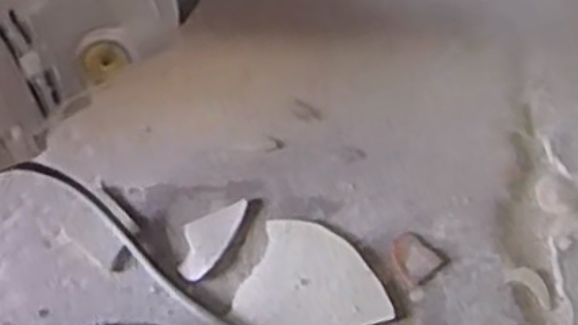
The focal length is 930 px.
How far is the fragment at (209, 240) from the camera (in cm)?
58.9
